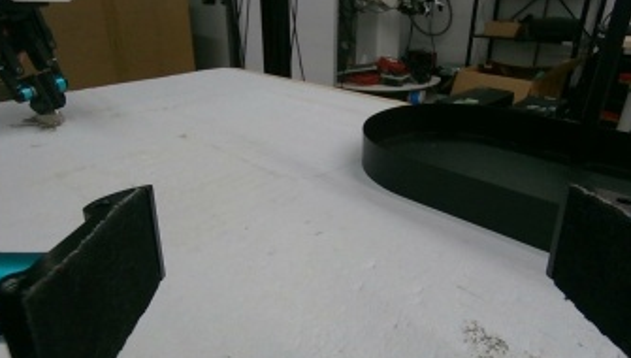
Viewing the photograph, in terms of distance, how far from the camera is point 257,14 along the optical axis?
5.624 feet

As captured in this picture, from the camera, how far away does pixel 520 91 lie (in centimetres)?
235.1

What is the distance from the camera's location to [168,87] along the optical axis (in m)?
0.605

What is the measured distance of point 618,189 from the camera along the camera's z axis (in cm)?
29.7

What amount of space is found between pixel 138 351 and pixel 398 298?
116 mm

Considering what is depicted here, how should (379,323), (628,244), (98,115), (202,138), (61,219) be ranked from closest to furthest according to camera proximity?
(628,244)
(379,323)
(61,219)
(202,138)
(98,115)

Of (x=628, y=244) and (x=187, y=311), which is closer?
(x=628, y=244)

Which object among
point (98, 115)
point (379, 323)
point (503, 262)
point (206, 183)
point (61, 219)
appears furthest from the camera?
point (98, 115)

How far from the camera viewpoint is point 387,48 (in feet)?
10.265

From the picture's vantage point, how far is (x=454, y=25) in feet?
10.678

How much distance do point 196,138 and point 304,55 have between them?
228.3 centimetres

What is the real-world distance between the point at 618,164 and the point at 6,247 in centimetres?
42.7

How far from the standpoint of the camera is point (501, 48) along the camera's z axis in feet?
9.990

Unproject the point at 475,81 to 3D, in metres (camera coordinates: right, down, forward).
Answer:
(1.022, -0.620, 2.632)

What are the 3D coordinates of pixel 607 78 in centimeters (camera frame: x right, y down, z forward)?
(21.2, -7.3, 29.9)

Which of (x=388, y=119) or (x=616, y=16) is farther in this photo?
(x=388, y=119)

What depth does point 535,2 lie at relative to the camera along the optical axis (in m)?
2.964

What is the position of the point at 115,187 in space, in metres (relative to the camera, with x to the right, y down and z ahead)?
(-0.150, 0.006, 0.304)

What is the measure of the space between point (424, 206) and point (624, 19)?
7.41 inches

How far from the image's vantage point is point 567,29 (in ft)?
8.782

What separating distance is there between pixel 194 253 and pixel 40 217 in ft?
0.402

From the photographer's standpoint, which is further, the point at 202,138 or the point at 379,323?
the point at 202,138

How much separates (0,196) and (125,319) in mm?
292
